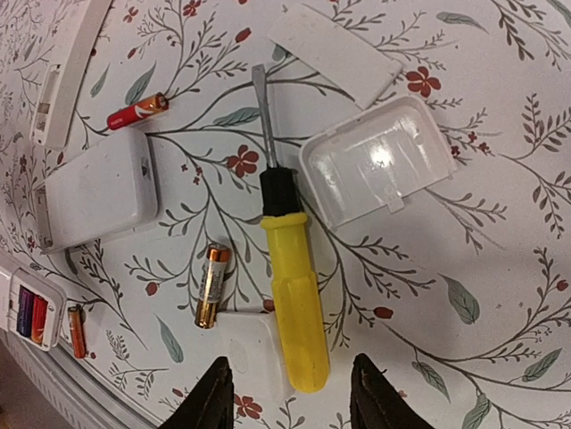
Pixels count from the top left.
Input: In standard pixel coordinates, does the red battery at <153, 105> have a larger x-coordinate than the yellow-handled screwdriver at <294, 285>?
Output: No
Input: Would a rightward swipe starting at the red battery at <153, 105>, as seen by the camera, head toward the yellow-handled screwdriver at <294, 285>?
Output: Yes
